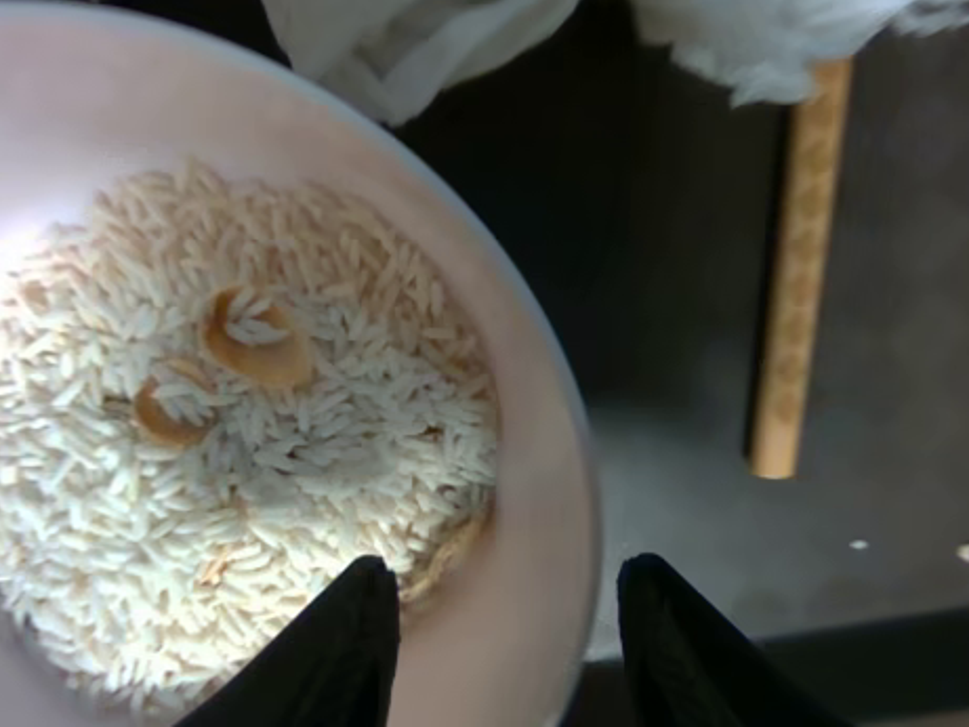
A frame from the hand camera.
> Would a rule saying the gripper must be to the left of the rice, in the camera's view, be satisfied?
no
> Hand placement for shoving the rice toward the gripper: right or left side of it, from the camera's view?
left
